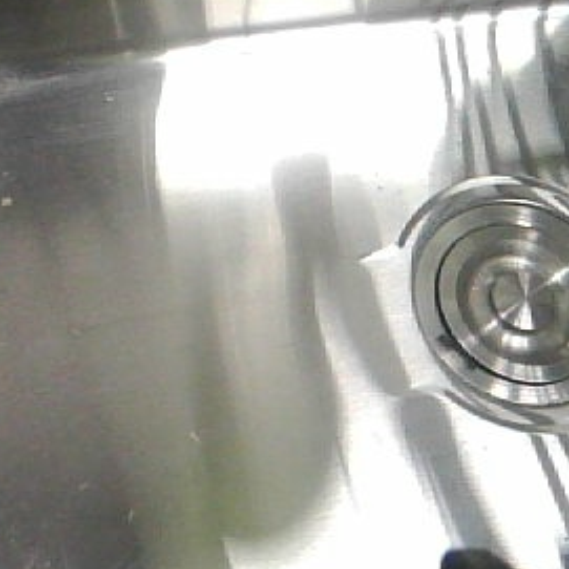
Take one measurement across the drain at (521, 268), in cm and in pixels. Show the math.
Actual size ~ 13.0 cm
Edge pixels: (512, 180), (538, 426)
Apparent size = sqrt((538 - 512)**2 + (426 - 180)**2) = 247 px
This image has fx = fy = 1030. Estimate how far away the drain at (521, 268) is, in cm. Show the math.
Depth = focal length * actual size / apparent size = 1030 * 13.0 / 247 = 54.2 cm
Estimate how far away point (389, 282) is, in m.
0.505
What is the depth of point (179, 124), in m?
0.511
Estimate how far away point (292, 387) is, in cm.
47.9
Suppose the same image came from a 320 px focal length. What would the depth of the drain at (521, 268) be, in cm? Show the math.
Depth = focal length * actual size / apparent size = 320 * 13.0 / 247 = 16.8 cm
